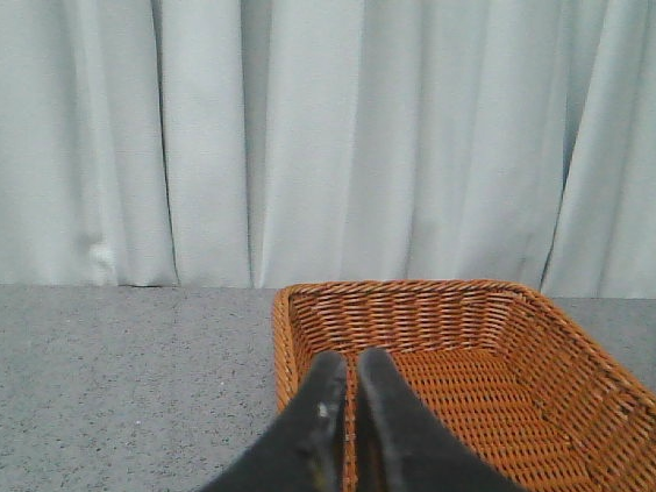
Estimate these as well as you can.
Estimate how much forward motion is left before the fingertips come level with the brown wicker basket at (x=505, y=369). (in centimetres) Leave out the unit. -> 33.4
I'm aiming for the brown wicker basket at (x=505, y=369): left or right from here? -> right
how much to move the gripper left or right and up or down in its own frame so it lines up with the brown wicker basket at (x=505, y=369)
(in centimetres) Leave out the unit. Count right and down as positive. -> (14.0, 19.5)
